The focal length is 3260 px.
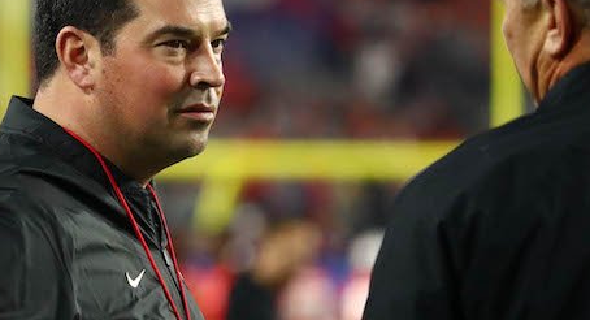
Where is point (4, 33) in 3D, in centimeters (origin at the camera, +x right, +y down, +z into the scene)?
(-226, -98, 2533)

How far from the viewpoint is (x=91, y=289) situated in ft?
16.0

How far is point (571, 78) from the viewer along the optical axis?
377 centimetres

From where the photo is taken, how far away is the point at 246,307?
49.7 feet

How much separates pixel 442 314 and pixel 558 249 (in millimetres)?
144

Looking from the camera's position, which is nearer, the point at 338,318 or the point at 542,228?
the point at 542,228

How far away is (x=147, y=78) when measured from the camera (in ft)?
17.1

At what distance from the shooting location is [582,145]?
11.9 ft

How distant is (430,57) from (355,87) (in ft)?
2.62

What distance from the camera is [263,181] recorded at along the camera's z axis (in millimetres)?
28969

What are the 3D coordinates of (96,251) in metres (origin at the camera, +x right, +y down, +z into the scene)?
(-0.30, 0.14, 4.96)

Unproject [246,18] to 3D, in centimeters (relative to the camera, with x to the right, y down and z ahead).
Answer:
(-48, -139, 3225)

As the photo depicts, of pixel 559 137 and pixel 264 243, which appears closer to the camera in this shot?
pixel 559 137

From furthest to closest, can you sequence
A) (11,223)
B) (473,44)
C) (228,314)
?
(473,44) → (228,314) → (11,223)

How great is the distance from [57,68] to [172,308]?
458 mm

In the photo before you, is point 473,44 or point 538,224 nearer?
point 538,224

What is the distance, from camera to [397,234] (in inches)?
144

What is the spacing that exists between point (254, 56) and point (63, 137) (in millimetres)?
27419

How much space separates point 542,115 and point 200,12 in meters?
1.63

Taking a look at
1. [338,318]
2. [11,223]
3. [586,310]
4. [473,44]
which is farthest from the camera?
[473,44]

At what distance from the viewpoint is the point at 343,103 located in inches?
1251

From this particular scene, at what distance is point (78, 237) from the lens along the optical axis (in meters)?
4.92

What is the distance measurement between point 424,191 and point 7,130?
1.72 meters
